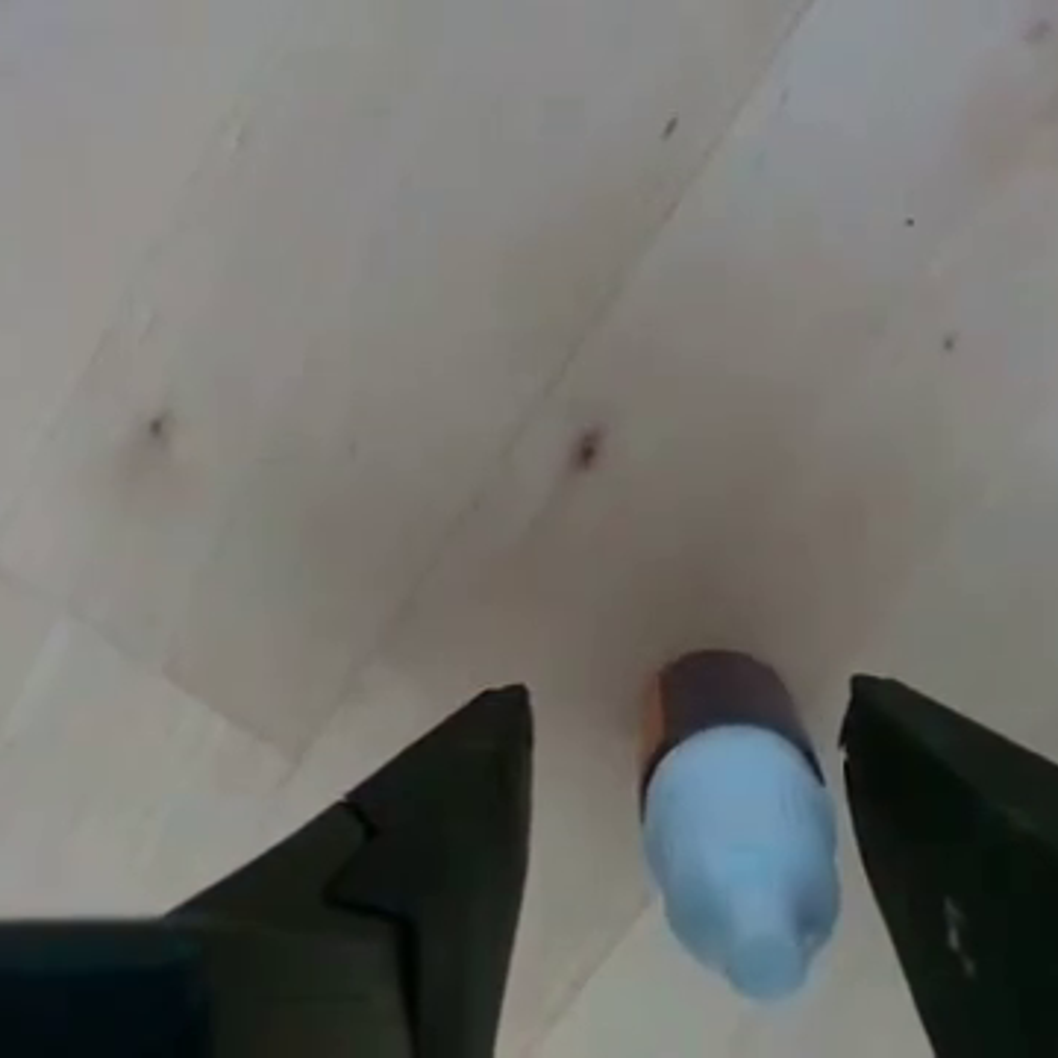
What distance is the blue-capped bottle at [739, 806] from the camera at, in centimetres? 8.5cm.
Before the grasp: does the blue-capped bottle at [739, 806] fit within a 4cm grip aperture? Yes.
